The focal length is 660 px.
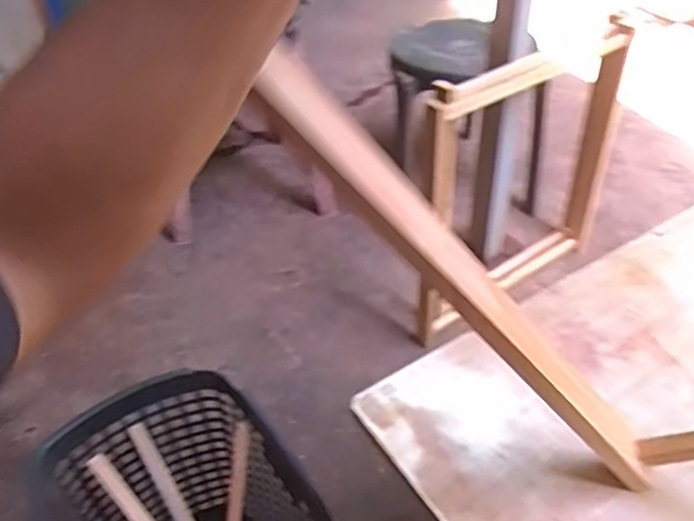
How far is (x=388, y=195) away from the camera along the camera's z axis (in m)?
0.428

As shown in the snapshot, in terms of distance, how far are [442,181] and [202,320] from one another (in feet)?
2.479

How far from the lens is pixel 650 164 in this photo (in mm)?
2188

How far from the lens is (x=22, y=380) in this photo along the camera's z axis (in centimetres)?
152.5

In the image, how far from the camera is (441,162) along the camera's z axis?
1239 millimetres

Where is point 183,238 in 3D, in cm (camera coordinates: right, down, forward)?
(-47.7, -6.5, 191.5)

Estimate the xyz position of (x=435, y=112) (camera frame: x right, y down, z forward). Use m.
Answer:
(0.158, -0.265, 1.173)

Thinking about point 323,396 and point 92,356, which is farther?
point 92,356

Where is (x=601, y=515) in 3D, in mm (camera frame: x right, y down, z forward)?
(236, 237, 615)

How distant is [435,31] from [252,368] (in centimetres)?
114.9

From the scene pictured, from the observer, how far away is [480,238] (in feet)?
5.833

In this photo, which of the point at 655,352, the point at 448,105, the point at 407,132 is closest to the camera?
the point at 655,352

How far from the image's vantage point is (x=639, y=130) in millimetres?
2348

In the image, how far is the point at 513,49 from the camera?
136.2cm

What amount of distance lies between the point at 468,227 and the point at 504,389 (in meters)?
1.106

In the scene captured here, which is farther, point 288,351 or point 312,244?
point 312,244

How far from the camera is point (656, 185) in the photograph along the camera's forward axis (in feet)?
6.892

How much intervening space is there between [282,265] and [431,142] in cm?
69.2

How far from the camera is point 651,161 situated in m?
2.198

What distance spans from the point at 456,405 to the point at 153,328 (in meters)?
1.128

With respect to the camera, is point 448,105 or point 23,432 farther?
point 23,432

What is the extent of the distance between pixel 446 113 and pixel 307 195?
34.19 inches

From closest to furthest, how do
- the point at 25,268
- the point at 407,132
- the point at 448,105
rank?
the point at 25,268 < the point at 448,105 < the point at 407,132
